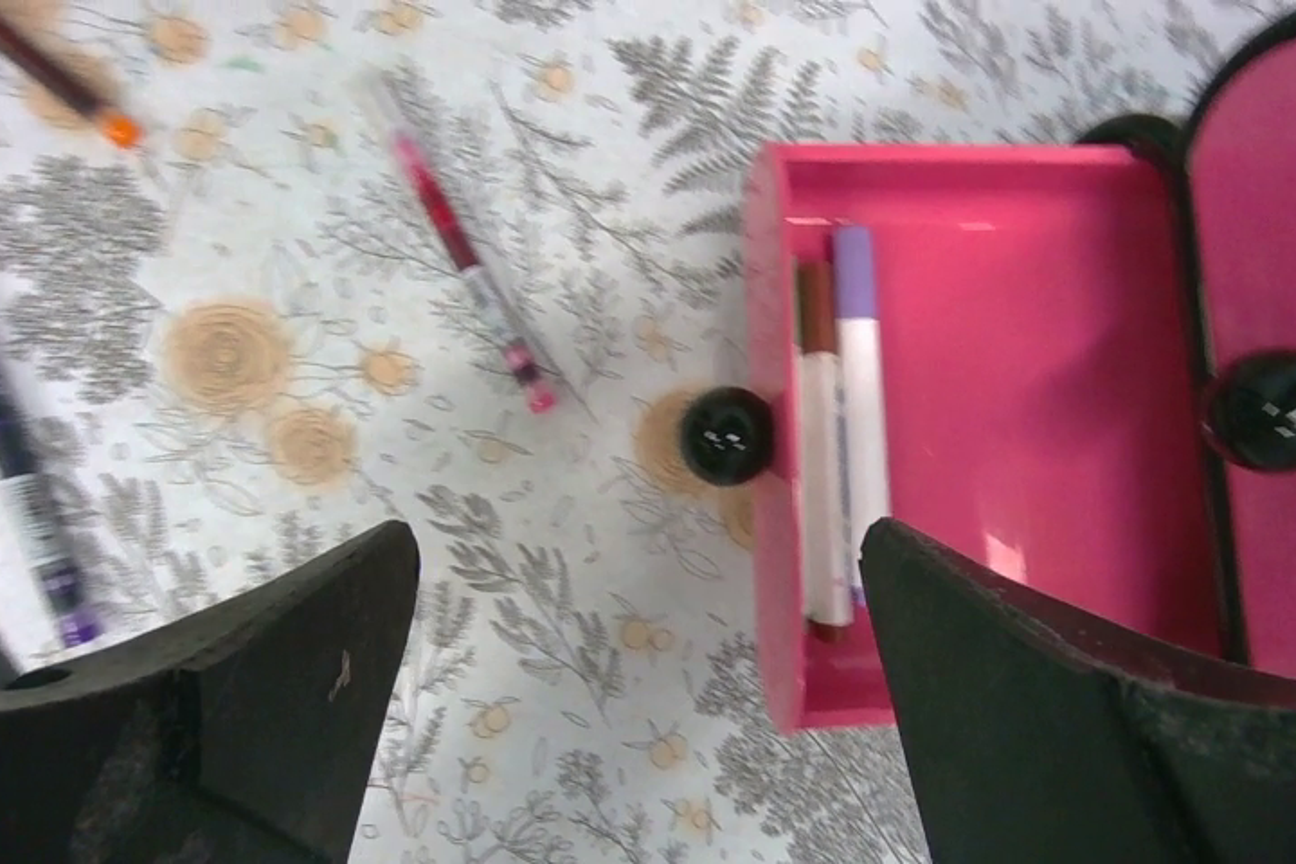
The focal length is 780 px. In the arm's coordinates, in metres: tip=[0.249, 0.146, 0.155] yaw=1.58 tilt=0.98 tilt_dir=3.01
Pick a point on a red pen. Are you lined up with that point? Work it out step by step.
Red pen: pixel (373, 90)
Spot straight below the gripper: (560, 524)
Offset right in the picture ~ -0.073 m
Offset up in the picture ~ 0.163 m
Picture right, in the arm's axes = (cos(yaw), sin(yaw)) = (cos(1.58), sin(1.58)) = (-0.009, 1.000)
Picture up, in the arm's axes = (-sin(yaw), cos(yaw)) = (-1.000, -0.009)
Move = offset right * picture right + offset up * picture up = -0.073 * (-0.009, 1.000) + 0.163 * (-1.000, -0.009) = (-0.162, -0.074) m
New position = tip + move = (0.249, 0.146) + (-0.162, -0.074) = (0.087, 0.072) m
Length of the move = sqrt((-0.162)**2 + (-0.074)**2) = 0.178 m
Lined up (within 0.02 m)? 0.178 >= 0.02, so no
